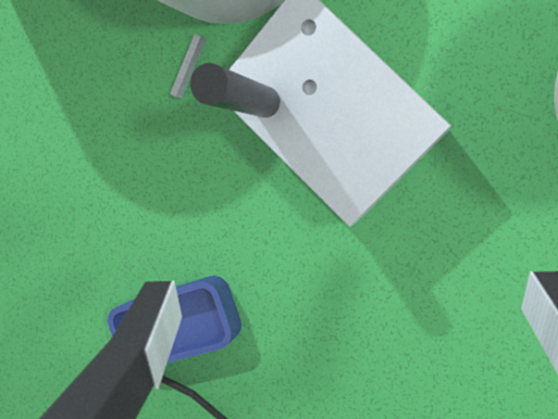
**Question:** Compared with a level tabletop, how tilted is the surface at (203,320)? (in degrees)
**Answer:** 0 deg.

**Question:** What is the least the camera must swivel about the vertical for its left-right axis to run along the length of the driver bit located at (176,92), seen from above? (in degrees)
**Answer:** 63 deg.

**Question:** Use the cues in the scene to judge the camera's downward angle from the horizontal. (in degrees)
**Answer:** 71 deg.

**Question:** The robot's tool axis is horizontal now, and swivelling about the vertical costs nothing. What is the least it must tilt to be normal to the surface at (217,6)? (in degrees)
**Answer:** 1 deg.

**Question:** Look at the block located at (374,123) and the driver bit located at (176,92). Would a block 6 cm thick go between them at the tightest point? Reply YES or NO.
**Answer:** NO.

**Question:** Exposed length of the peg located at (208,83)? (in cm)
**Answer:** 6 cm.

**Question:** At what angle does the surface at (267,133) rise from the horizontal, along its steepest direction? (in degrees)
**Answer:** 0 deg.

